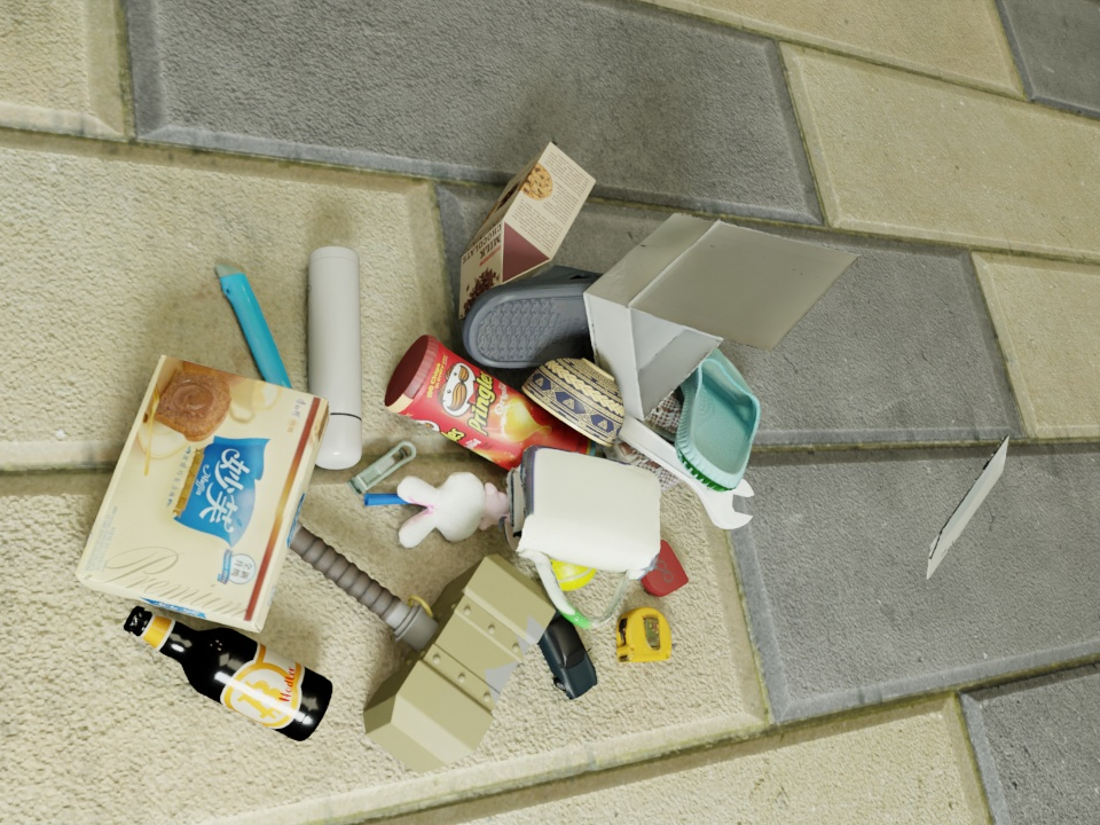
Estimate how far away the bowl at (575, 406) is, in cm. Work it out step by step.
Endpoints: (534, 370), (621, 428)
Physical size ≈ 10.9 cm
Size in the image = √((621 - 534)² + (428 - 370)²) = 105 px
Focal length ≈ 1050 px
Distance from the camera = focal length × physical size / size in the image = 1050 × 10.9 / 105 = 109.0 cm
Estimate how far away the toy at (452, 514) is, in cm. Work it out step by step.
Endpoints: (404, 521), (508, 513)
Physical size ≈ 10.5 cm
Size in the image = √((508 - 404)² + (521 - 513)²) = 104 px
Distance from the camera = focal length × physical size / size in the image = 1050 × 10.5 / 104 = 106.0 cm
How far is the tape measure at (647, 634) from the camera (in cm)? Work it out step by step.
Endpoints: (616, 635), (671, 635)
Physical size ≈ 6.0 cm
Size in the image = 671 - 616 = 55 px
Distance from the camera = focal length × physical size / size in the image = 1050 × 6.0 / 55 = 114.5 cm
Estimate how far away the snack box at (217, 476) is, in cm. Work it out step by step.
Endpoints: (240, 376), (166, 609)
Physical size ≈ 21.0 cm
Size in the image = √((240 - 166)² + (609 - 376)²) = 244 px
Distance from the camera = focal length × physical size / size in the image = 1050 × 21.0 / 244 = 90.4 cm
